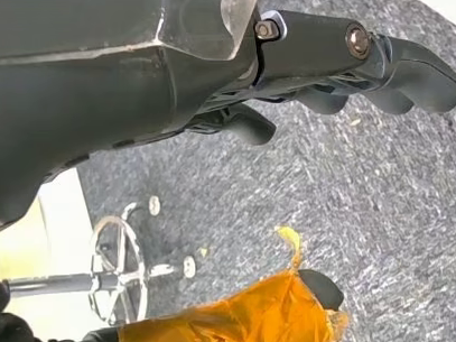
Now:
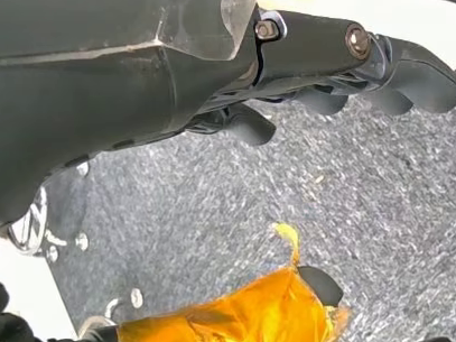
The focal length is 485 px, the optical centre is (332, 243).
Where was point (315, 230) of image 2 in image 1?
[342, 173]
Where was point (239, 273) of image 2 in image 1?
[258, 201]
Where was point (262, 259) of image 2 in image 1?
[283, 192]
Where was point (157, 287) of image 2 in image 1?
[175, 199]
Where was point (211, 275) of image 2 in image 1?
[230, 197]
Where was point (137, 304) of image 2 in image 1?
[154, 211]
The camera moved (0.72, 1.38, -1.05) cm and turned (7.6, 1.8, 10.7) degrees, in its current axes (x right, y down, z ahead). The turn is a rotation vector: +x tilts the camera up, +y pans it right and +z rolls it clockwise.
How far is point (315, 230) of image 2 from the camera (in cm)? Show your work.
Same point in image 1: (342, 173)
Lens distortion: small
Without the rotation = (342, 173) rotated by (-7.6, -1.8, -10.7) degrees = (320, 238)
Disparity in y = 238 − 230 = 8 px, too small to triangulate
Estimated depth ≈ 79.8 cm
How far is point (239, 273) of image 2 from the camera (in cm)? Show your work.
Same point in image 1: (258, 201)
Lens distortion: small
Without the rotation = (258, 201) rotated by (-7.6, -1.8, -10.7) degrees = (242, 281)
Disparity in y = 281 − 273 = 8 px, too small to triangulate
Estimated depth ≈ 91.3 cm
